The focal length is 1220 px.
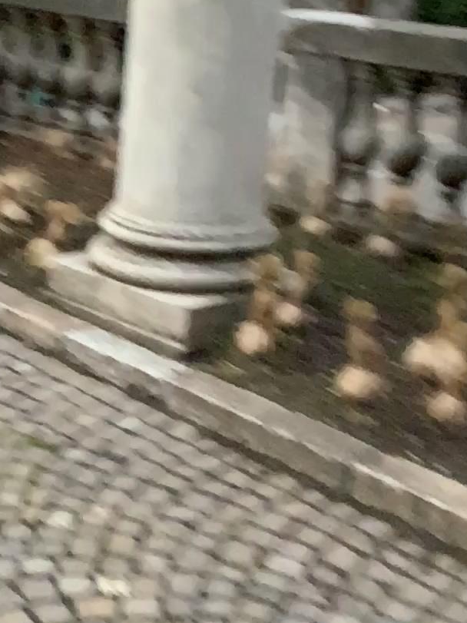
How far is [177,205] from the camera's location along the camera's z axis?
4.17m

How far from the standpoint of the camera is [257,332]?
13.2 ft

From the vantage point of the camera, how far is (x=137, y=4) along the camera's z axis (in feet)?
13.3

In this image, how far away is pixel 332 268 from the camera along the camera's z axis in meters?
4.61

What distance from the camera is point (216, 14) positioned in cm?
392

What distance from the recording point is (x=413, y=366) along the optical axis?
375 centimetres

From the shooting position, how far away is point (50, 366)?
4.12 meters

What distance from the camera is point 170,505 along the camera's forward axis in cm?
326

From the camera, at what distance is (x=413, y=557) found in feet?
10.4
